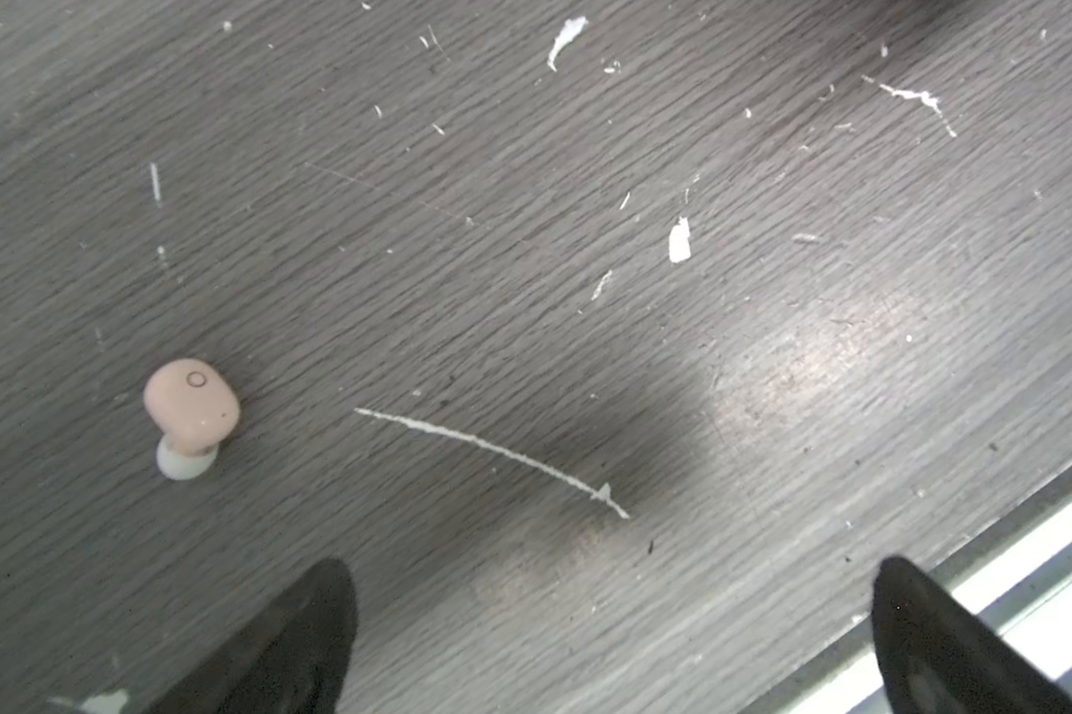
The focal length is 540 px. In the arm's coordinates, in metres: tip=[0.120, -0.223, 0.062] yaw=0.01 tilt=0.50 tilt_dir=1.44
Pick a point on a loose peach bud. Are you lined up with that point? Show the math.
Loose peach bud: pixel (191, 411)
Spot straight below the gripper: (585, 487)
Error right in the image ≈ -0.096 m
Error up in the image ≈ 0.024 m
Image right, in the arm's axes = (cos(yaw), sin(yaw)) = (cos(0.01), sin(0.01)) = (1.000, 0.010)
Image up, in the arm's axes = (-sin(yaw), cos(yaw)) = (-0.010, 1.000)
Move = error right * image right + error up * image up = -0.096 * (1.000, 0.010) + 0.024 * (-0.010, 1.000) = (-0.096, 0.023) m
Target = tip + move = (0.120, -0.223) + (-0.096, 0.023) = (0.024, -0.200) m
Distance to move = sqrt((-0.096)^2 + 0.023^2) = 0.099 m
Lined up (within 0.02 m)? 0.099 >= 0.02, so no
